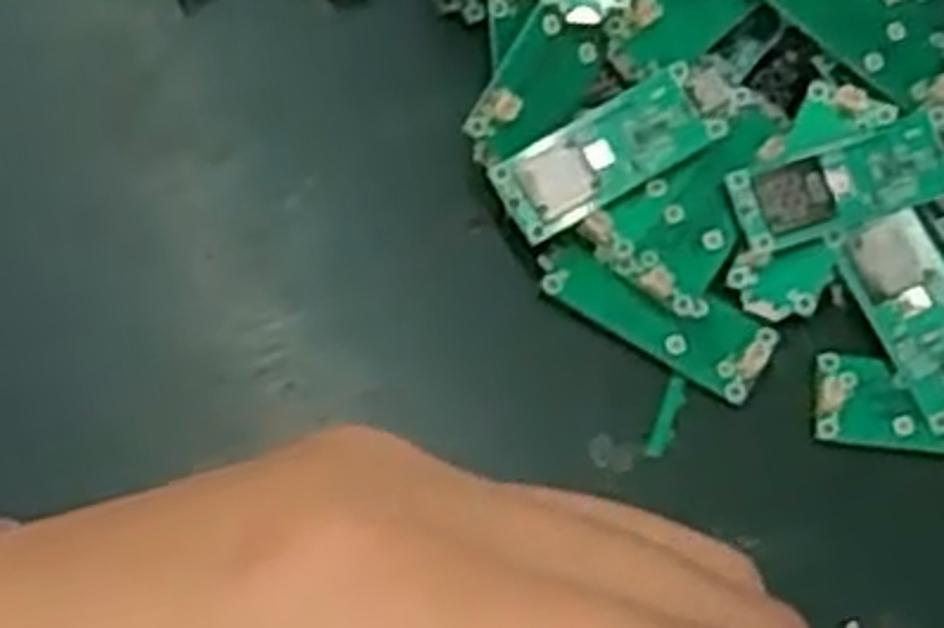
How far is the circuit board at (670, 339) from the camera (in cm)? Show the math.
Opposite edges: (545, 250), (762, 373)
Real span ≈ 5.2 cm
Span in pixels = √((762 - 545)² + (373 - 250)²) = 249 px
Focal length ≈ 1560 px
Depth = focal length × real span / span in pixels = 1560 × 5.2 / 249 = 32.6 cm
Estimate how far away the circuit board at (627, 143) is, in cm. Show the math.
Opposite edges: (508, 218), (733, 88)
Real span ≈ 5.5 cm
Span in pixels = √((733 - 508)² + (218 - 88)²) = 260 px
Depth = focal length × real span / span in pixels = 1560 × 5.5 / 260 = 33.0 cm
